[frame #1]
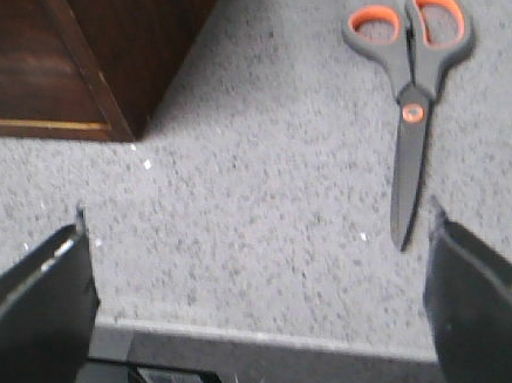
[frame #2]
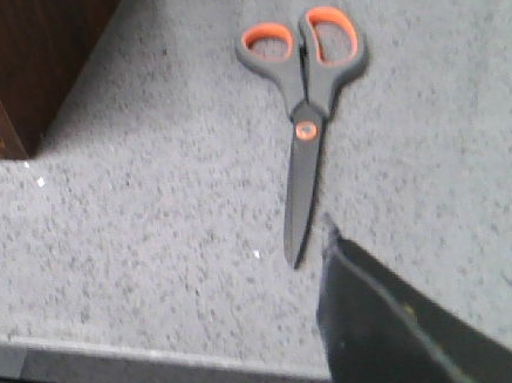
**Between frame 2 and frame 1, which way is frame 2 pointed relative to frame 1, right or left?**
right

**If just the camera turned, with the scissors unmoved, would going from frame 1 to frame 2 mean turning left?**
no

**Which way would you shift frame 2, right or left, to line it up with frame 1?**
right

